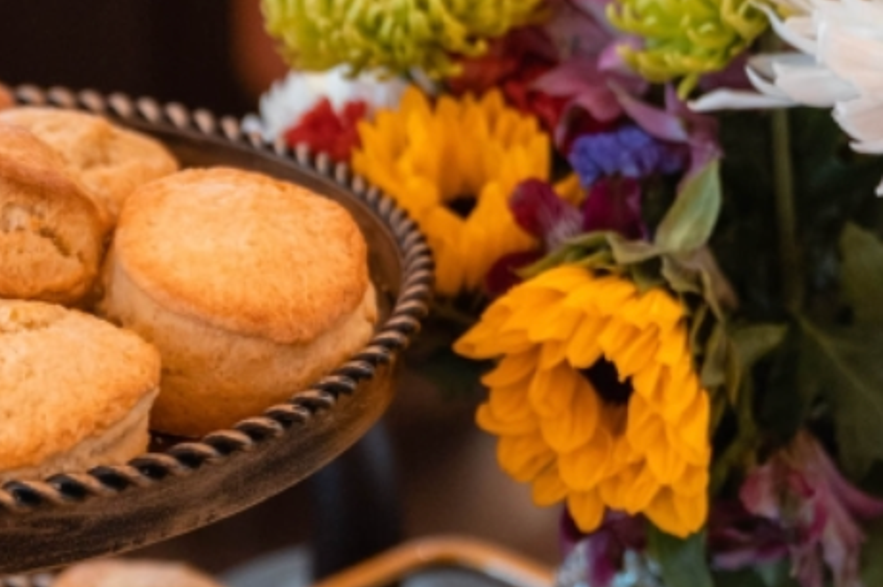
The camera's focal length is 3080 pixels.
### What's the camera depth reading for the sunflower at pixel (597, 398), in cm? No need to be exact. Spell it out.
seventy-seven centimetres

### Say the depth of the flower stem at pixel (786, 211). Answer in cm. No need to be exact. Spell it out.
eighty centimetres

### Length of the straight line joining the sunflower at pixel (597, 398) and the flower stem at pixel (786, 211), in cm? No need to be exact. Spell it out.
eight centimetres

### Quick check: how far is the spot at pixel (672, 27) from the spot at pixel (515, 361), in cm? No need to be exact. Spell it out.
nine centimetres

